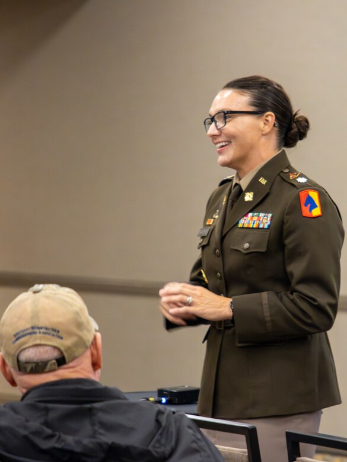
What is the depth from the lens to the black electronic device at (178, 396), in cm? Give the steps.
Opposite edges: (157, 395), (198, 395)
Real size across the line of sight ≈ 11.5 cm
Size in pixels = 198 - 157 = 41 px
Focal length ≈ 2250 px
Depth = focal length * real size / size in pixels = 2250 * 11.5 / 41 = 631.1 cm
